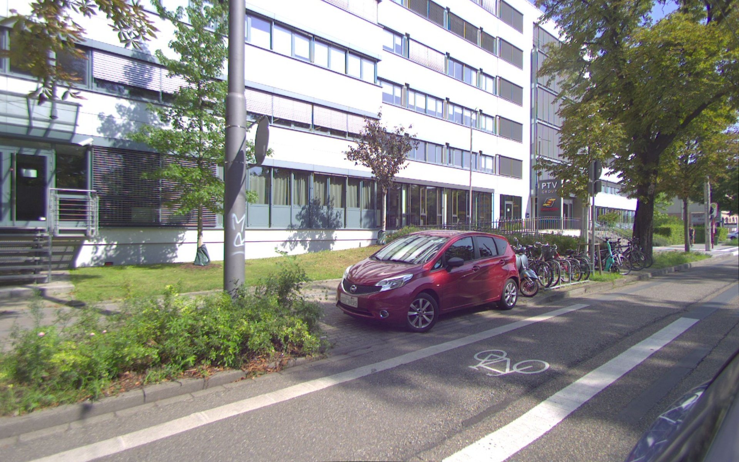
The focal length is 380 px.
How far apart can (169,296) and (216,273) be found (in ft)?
9.05

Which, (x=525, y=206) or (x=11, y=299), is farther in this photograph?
(x=525, y=206)

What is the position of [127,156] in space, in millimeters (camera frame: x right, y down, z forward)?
(-8128, -2324, 13116)

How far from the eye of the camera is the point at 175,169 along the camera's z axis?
10.4 metres

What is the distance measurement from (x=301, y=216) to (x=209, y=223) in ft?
13.7

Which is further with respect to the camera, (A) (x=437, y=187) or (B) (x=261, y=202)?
(A) (x=437, y=187)

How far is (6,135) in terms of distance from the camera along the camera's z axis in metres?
11.2

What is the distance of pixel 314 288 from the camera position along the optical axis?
9.29 m

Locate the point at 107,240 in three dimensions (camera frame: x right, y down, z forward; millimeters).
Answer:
(-8563, 451, 12714)

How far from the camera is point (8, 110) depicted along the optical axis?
11071 millimetres

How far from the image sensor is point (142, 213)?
13599 millimetres

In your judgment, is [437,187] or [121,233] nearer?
[121,233]

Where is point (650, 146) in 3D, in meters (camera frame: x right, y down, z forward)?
(11.71, -3.15, 15.64)

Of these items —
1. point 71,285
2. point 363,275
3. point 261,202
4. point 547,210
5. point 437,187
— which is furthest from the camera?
point 547,210

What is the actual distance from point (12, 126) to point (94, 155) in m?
2.07

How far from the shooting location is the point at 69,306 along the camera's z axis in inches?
273

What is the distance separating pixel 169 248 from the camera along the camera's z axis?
13.9 meters

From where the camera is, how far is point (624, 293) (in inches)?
357

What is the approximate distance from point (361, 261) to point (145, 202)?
422 inches

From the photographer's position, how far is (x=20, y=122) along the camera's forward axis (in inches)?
444

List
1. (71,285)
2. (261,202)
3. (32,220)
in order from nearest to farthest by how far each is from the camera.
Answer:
(71,285)
(32,220)
(261,202)

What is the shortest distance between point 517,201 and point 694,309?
96.7ft

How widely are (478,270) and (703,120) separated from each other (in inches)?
686
